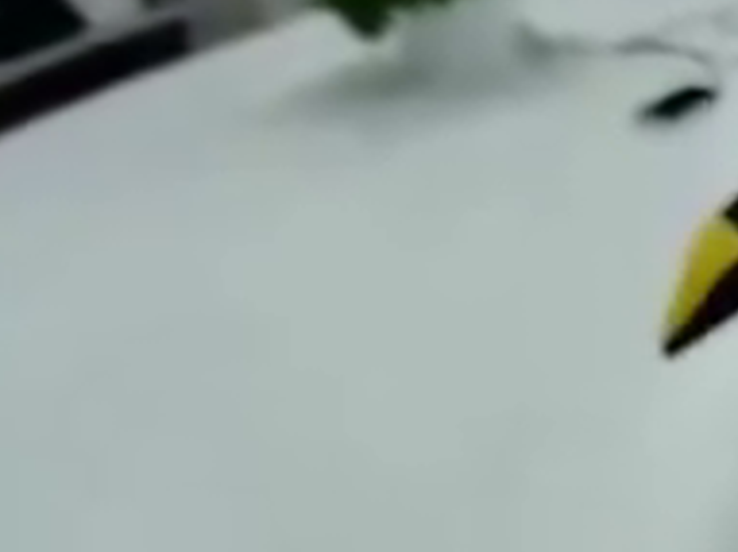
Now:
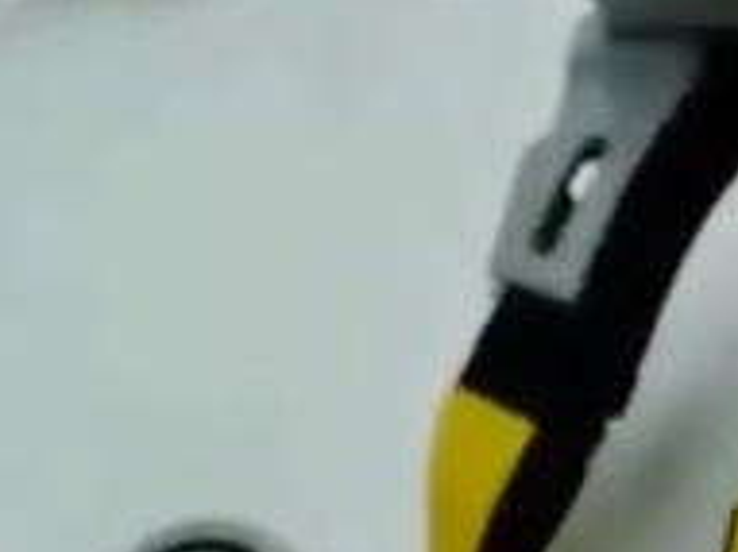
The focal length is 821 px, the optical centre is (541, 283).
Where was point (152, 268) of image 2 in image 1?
[464, 396]
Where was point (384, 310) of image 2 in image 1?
[640, 441]
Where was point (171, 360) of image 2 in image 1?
[494, 468]
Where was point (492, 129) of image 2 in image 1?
hidden
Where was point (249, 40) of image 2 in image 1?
[493, 186]
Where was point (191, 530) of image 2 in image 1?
out of view
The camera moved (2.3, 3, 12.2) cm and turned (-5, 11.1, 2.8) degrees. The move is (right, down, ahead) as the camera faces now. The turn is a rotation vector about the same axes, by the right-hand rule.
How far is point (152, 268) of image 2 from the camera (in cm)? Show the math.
Match in image 1: (464, 396)
Lens distortion: too large to triangulate
Depth ≈ 25.9 cm
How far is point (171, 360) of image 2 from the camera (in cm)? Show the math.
Match in image 1: (494, 468)
Lens distortion: too large to triangulate
Depth ≈ 22.0 cm
